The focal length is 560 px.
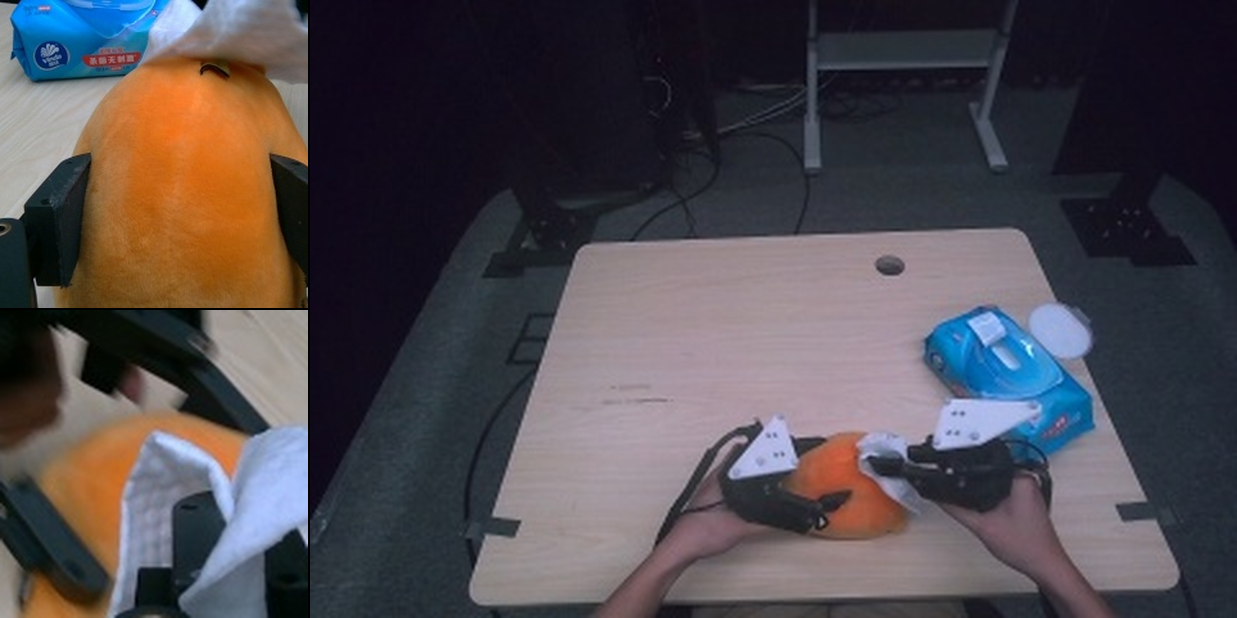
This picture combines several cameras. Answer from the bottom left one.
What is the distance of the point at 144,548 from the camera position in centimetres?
10.5

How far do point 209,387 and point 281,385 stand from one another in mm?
180

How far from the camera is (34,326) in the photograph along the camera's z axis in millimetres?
181

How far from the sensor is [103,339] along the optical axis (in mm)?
187

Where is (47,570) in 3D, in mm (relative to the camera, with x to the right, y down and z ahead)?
(-24, 25, 126)

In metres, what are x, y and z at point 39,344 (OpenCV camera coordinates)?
(-0.043, -0.045, 0.212)

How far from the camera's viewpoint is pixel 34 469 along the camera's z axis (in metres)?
0.30

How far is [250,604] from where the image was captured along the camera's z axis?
7.2 centimetres

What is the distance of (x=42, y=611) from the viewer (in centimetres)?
11.9

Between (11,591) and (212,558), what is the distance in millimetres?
190

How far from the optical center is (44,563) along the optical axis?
0.415ft

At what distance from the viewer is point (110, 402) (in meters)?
0.34

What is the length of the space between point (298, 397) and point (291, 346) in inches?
2.15

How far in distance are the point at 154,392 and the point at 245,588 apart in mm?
279

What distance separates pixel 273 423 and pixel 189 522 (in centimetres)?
24.0

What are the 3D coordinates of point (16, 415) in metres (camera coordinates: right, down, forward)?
(-0.053, -0.018, 0.215)

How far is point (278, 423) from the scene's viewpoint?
0.32 metres
